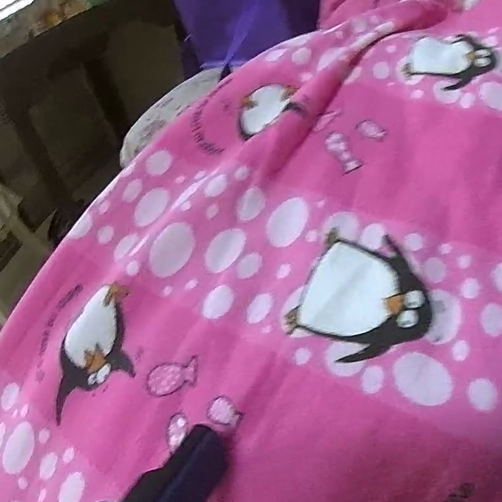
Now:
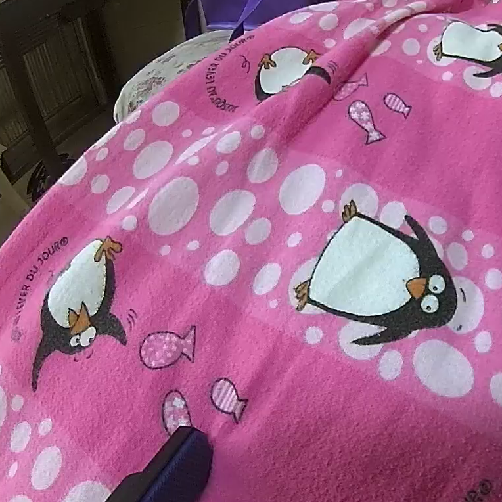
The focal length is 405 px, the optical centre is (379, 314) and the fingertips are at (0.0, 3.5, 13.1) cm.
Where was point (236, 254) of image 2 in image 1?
[230, 288]
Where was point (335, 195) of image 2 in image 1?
[318, 225]
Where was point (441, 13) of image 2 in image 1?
[410, 31]
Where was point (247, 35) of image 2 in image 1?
[227, 78]
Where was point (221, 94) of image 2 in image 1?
[208, 139]
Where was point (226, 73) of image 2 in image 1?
[210, 119]
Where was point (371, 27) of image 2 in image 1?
[341, 56]
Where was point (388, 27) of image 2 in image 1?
[358, 54]
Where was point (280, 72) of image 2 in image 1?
[261, 111]
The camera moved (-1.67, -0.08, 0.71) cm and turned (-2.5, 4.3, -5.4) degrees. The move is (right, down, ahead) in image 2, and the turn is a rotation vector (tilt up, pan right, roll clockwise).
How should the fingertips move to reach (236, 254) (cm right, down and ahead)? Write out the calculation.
In image 1: (230, 288)
Lens distortion: small
With the camera's turn undone = (230, 288) rotated by (2.5, -4.3, 5.4) degrees = (198, 253)
Disparity in x = 198 - 236 = -38 px
Pixels from centre = 198 - 379 = -181 px
Depth = (focal length * move right - pixels from centre * move ahead) / disparity = (405 * (-1.67) - (-181) * 0.71) / (-38) = (-676.35 - (-128.51)) / (-38) = -547.84 / (-38) = 14.4 cm
Right of the camera ≈ -5.4 cm
Down from the camera ≈ -2.3 cm
Offset = (right, down, depth) - fingertips = (-5.4, -2.3, 14.4) - (0.0, 3.5, 13.1) = (-5.4, -5.8, 1.3) cm
Between the fingers? no
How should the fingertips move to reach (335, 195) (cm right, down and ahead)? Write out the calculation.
In image 1: (318, 225)
Lens distortion: small
With the camera's turn undone = (318, 225) rotated by (2.5, -4.3, 5.4) degrees = (295, 198)
Disparity in x = 295 - 335 = -40 px
Pixels from centre = 295 - 379 = -84 px
Depth = (focal length * move right - pixels from centre * move ahead) / disparity = (405 * (-1.67) - (-84) * 0.71) / (-40) = (-676.35 - (-59.64)) / (-40) = -616.71 / (-40) = 15.4 cm
Right of the camera ≈ -1.7 cm
Down from the camera ≈ -4.7 cm
Offset = (right, down, depth) - fingertips = (-1.7, -4.7, 15.4) - (0.0, 3.5, 13.1) = (-1.7, -8.2, 2.3) cm
Between the fingers? no
